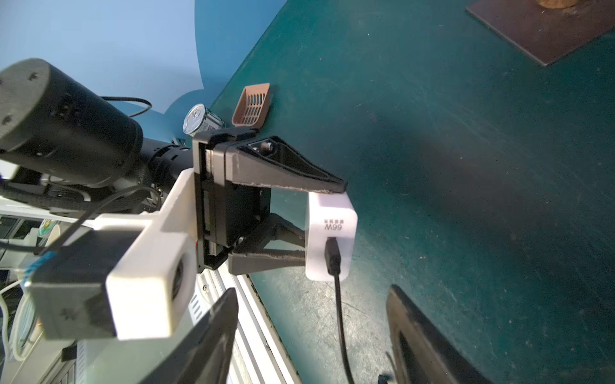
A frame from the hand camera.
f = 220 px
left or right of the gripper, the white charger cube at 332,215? Right
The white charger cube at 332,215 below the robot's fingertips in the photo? No
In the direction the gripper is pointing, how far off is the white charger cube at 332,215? ~4.3 cm
